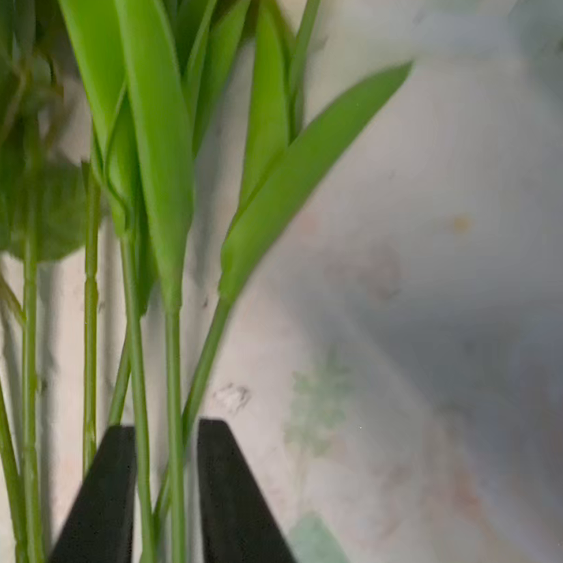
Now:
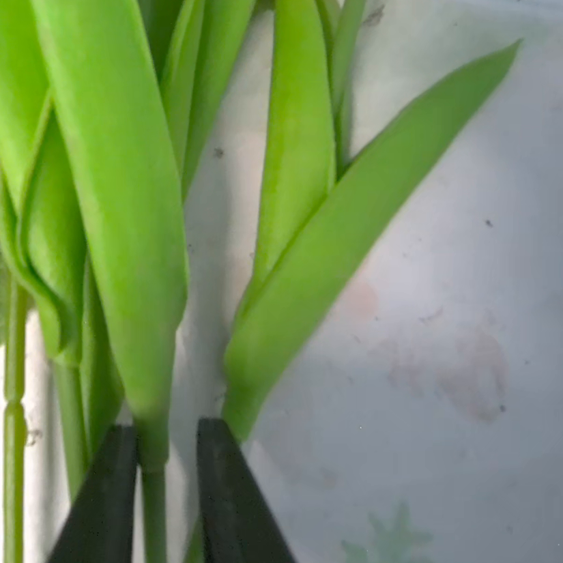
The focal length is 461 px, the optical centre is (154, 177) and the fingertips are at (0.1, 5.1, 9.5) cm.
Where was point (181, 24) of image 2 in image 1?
[194, 51]
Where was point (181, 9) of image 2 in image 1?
[194, 42]
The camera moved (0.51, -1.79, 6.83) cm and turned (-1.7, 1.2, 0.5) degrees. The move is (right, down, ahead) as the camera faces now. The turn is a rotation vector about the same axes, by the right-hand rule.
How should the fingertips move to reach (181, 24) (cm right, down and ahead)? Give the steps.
Match in image 1: (194, 51)
Lens distortion: small, but non-square pixels can throw off triangulation
Estimated depth ≈ 9.5 cm
Right of the camera ≈ 0.6 cm
Down from the camera ≈ -3.0 cm
From the fingertips = (right, down, depth) − fingertips = (0.6, -3.0, 9.5) − (0.1, 5.1, 9.5) = (0.5, -8.1, 0.0) cm
Between the fingers? no
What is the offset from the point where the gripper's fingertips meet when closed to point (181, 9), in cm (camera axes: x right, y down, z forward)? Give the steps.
Match in image 1: (194, 42)
Lens distortion: small, but non-square pixels can throw off triangulation
Estimated depth ≈ 9.7 cm
Right of the camera ≈ 0.6 cm
Down from the camera ≈ -3.3 cm
From the fingertips = (right, down, depth) − fingertips = (0.6, -3.3, 9.7) − (0.1, 5.1, 9.5) = (0.5, -8.4, 0.2) cm
Between the fingers? no
